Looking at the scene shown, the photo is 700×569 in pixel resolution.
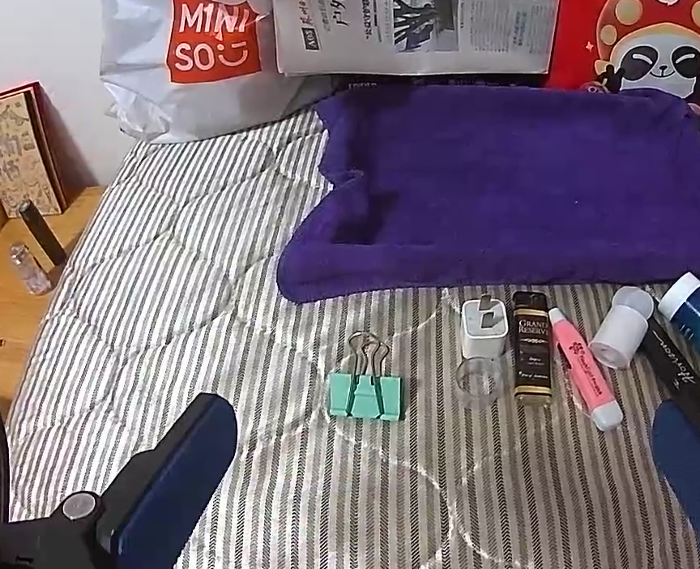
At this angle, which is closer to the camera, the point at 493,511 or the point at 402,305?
the point at 493,511

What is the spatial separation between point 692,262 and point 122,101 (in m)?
0.535

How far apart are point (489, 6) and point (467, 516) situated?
1.342 feet

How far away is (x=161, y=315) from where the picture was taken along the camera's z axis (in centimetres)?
35.1

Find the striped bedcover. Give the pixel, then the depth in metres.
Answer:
[374, 545], 0.238 metres

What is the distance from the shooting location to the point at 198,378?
0.315 meters

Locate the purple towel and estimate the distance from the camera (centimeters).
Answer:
[520,196], 37.7 centimeters

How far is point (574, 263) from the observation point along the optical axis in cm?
30.0

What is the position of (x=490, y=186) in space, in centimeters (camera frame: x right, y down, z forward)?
(11.3, -8.0, 38.8)

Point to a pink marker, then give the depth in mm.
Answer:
(582, 368), 273 mm

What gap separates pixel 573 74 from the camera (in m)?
0.418

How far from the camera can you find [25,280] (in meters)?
0.589

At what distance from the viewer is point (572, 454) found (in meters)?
0.252

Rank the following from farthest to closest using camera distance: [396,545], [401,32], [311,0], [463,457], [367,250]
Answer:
[401,32], [311,0], [367,250], [463,457], [396,545]

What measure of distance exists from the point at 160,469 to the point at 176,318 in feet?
0.924

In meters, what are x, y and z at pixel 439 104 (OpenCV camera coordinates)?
(0.079, -0.166, 0.434)

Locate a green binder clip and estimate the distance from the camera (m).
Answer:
(366, 395), 0.283 m

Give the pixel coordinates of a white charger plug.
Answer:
(485, 327)

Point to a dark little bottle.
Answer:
(532, 360)

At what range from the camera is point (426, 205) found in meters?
0.382

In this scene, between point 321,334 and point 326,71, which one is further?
point 326,71

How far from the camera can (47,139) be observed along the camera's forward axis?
671 millimetres

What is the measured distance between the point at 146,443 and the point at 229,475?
0.063 meters
